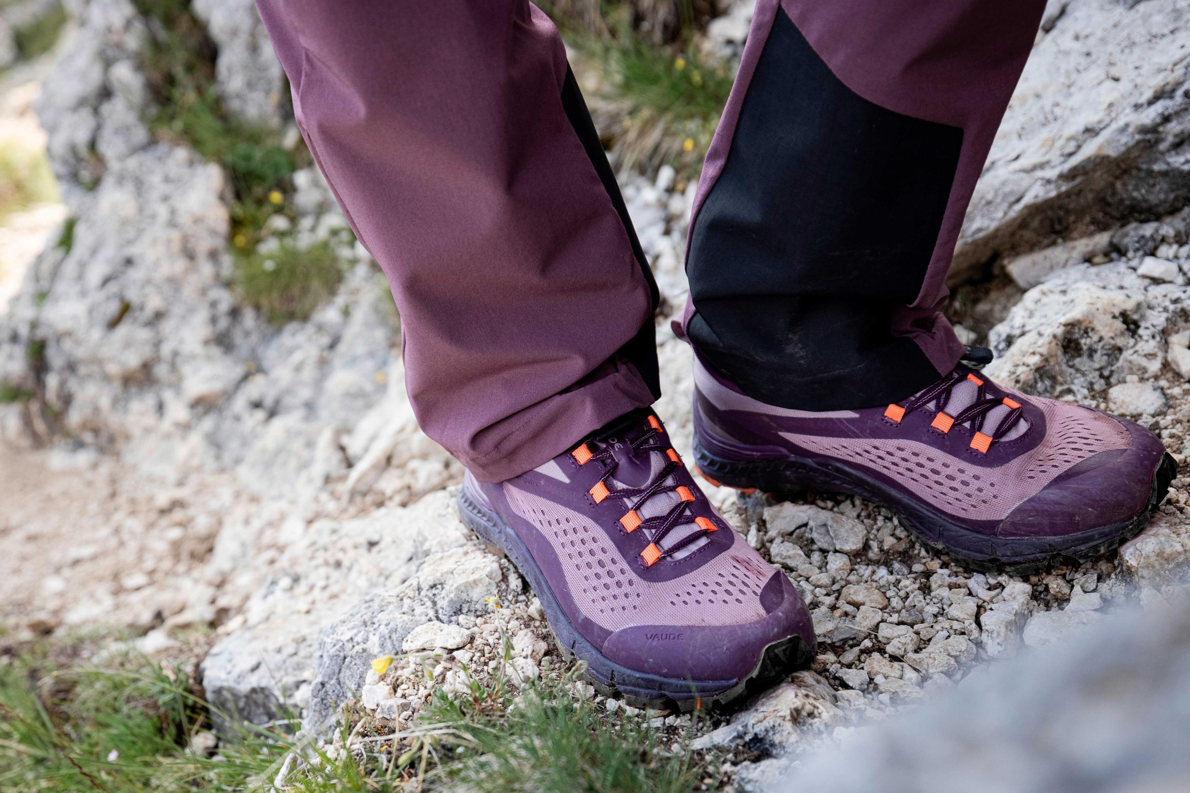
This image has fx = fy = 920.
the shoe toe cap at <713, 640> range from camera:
0.437 metres.
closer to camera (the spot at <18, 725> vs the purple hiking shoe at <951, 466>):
The purple hiking shoe at <951, 466>.
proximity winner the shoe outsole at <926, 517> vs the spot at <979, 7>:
The spot at <979, 7>.
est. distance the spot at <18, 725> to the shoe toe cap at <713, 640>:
0.610 metres.
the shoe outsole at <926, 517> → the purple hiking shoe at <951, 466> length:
0.033 metres.
